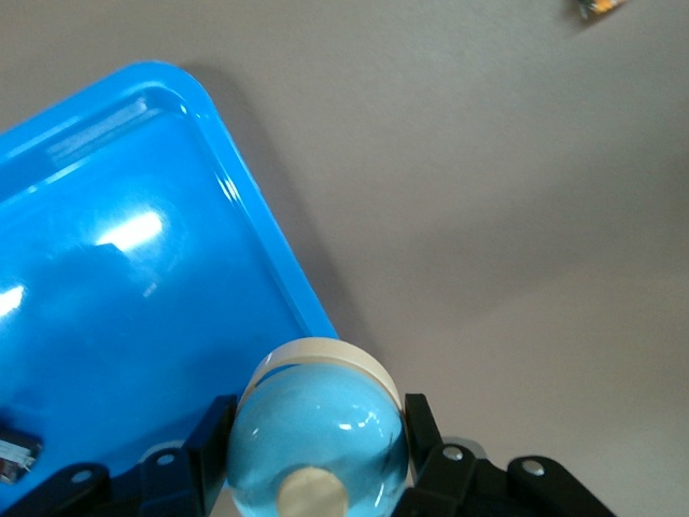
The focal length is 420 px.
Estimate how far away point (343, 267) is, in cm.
29.4
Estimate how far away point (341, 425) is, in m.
0.120
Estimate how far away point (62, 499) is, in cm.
9.6
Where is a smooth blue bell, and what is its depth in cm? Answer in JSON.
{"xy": [318, 425], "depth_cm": 11.9}
